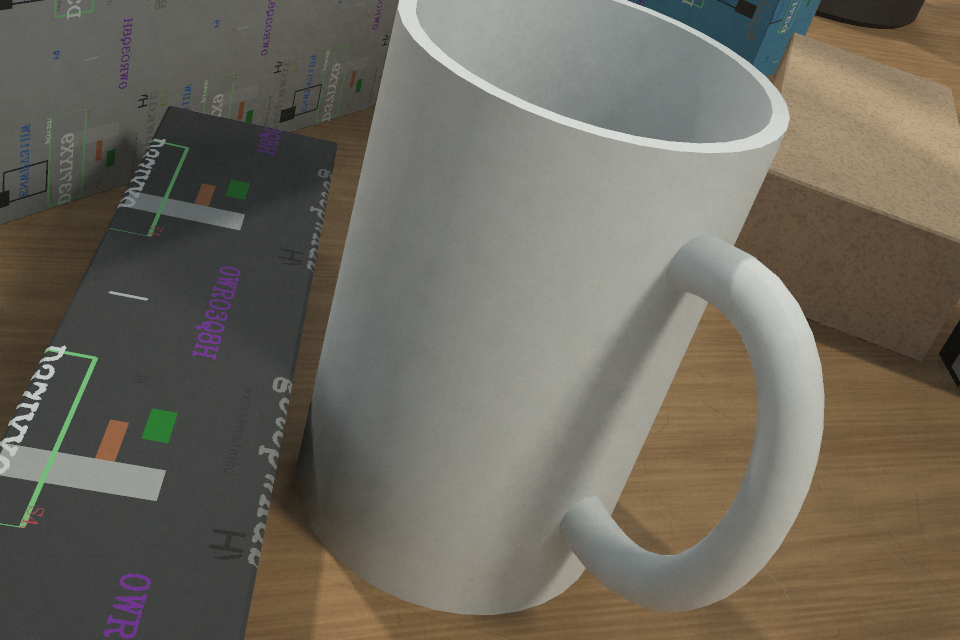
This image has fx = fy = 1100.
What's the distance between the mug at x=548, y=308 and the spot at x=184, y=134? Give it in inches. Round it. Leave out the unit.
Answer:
5
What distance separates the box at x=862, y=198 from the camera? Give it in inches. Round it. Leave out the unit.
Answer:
13
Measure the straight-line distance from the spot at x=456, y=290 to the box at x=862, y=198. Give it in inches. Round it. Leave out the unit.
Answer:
8
